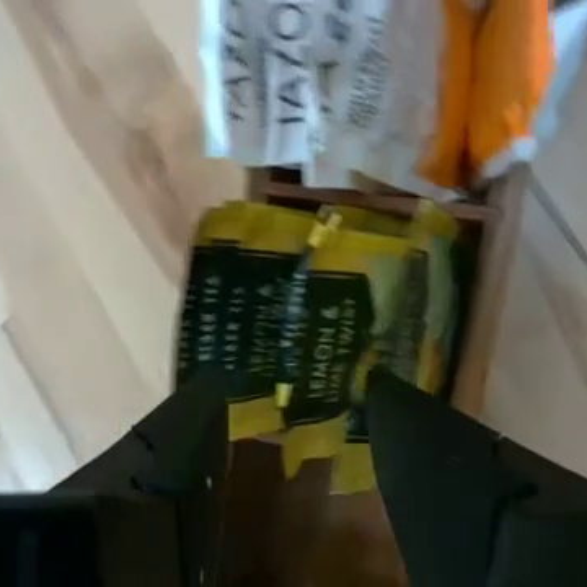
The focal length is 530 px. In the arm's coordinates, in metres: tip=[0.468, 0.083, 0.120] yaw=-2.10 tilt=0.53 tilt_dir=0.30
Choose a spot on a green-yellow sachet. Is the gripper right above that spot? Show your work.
Green-yellow sachet: at (317, 333)
Where the gripper would land: (332, 376)
Offset right in the image ~ -0.003 m
Offset up in the image ~ 0.011 m
Image right, in the arm's axes = (cos(yaw), sin(yaw)) = (cos(-2.10), sin(-2.10)) = (-0.505, -0.863)
Image up, in the arm's axes = (-sin(yaw), cos(yaw)) = (0.863, -0.505)
Move = offset right * image right + offset up * image up = -0.003 * (-0.505, -0.863) + 0.011 * (0.863, -0.505) = (0.011, -0.003) m
Target = tip + move = (0.468, 0.083) + (0.011, -0.003) = (0.479, 0.080) m
Length of the move = sqrt(0.011**2 + (-0.003)**2) = 0.011 m
Lined up (within 0.02 m)? 0.011 < 0.02, so yes
